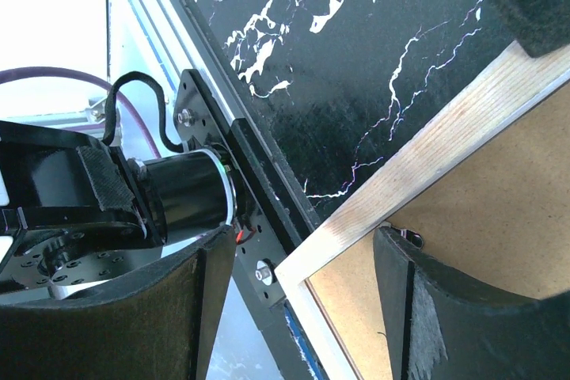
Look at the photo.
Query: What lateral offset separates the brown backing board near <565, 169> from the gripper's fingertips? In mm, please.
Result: 77 mm right
